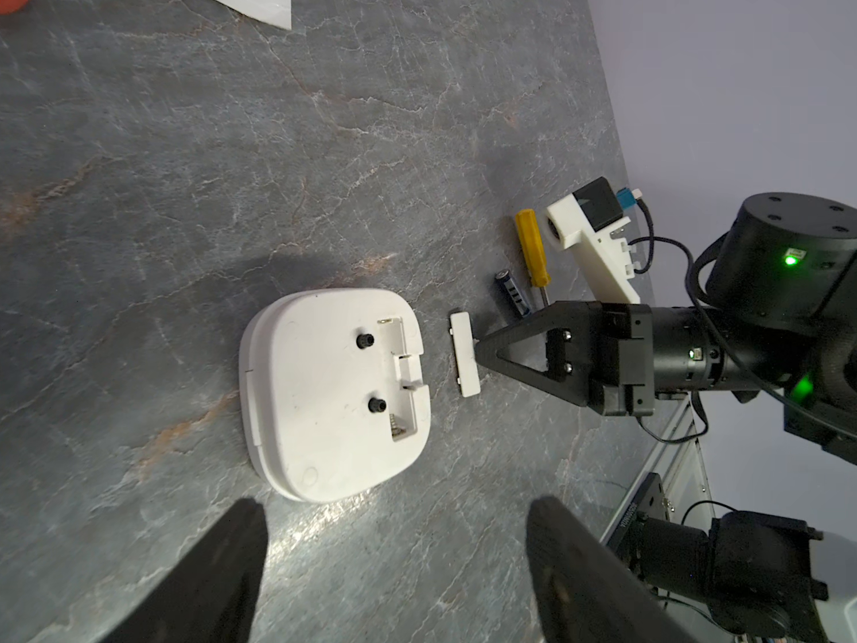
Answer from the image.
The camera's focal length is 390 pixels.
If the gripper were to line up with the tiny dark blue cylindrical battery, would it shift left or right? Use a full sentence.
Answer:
The tiny dark blue cylindrical battery lies to the gripper's right.
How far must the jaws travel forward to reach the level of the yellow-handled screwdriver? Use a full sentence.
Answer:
The remaining forward travel before the fingers are even with the yellow-handled screwdriver is 10.8 in.
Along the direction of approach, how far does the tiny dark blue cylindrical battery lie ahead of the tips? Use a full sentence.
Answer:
The tiny dark blue cylindrical battery lies ahead of the gripper tips, along the gripper axis, by 9.0 in.
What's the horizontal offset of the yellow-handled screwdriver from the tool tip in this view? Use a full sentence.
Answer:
The left/right displacement of the yellow-handled screwdriver relative to the tool tip is 4.7 in right.
